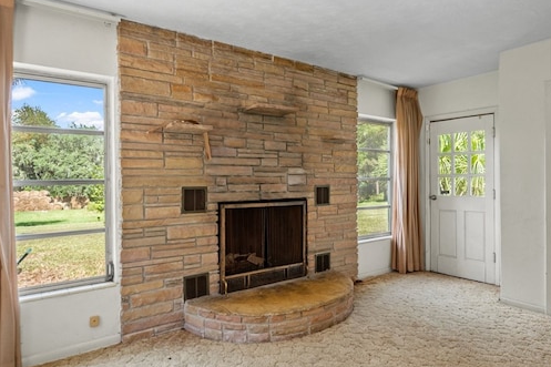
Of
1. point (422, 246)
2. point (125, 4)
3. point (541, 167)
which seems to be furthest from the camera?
point (422, 246)

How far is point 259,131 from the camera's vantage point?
3.68 meters

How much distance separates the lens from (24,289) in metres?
2.74

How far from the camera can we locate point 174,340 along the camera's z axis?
300 cm

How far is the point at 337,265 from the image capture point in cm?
427

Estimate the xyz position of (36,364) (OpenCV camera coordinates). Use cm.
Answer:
(-159, 120, 267)

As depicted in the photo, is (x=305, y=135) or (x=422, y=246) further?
(x=422, y=246)

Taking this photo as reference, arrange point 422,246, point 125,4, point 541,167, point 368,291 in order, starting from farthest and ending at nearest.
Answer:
point 422,246 → point 368,291 → point 541,167 → point 125,4

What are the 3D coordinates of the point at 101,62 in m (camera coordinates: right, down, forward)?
(-1.29, -0.90, 2.92)

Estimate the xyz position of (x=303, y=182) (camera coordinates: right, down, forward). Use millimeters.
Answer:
(299, -13, 3997)

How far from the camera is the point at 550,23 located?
2888mm

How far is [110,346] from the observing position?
2.92 metres

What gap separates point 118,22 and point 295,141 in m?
1.88

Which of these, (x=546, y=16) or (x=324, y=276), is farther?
(x=324, y=276)

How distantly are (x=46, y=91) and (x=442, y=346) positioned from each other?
342 centimetres

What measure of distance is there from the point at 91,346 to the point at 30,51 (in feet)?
6.87

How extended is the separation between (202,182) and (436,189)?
318cm

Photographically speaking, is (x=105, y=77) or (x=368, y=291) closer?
(x=105, y=77)

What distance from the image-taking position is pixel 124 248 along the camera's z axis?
2.98 m

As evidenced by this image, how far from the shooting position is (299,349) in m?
2.78

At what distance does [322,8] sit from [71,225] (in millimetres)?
2426

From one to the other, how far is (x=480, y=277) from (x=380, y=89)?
2.62 metres

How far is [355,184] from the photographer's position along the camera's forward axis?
14.7 feet
